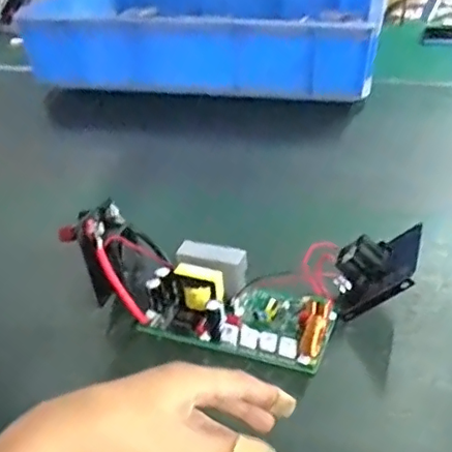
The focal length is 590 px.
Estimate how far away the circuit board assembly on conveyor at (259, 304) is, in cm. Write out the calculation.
Edges: (59, 238), (416, 267)
Actual span ≈ 35.9 cm
Apparent span = √((416 − 59)² + (267 − 238)²) = 358 px
Depth = focal length × actual span ÷ apparent span = 590 × 35.9 ÷ 358 = 59.2 cm
